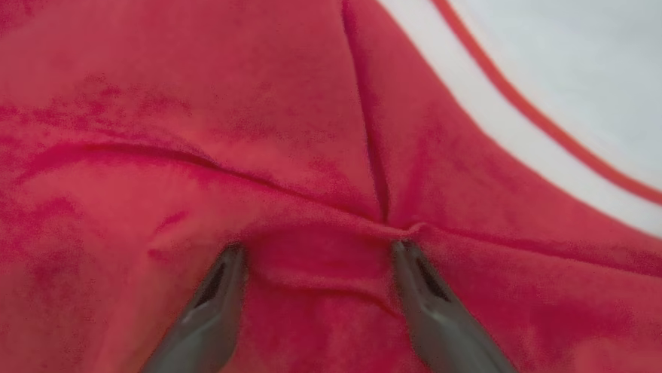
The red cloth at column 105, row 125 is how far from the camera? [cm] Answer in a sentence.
Relative to the camera, the red cloth at column 105, row 125 sits at a depth of 11.3 centimetres.

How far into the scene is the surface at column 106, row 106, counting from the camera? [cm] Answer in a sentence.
Looking through the camera, the surface at column 106, row 106 is about 11.1 centimetres away.

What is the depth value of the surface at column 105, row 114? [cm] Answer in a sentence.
The estimated depth of the surface at column 105, row 114 from the camera is 11.2 centimetres.

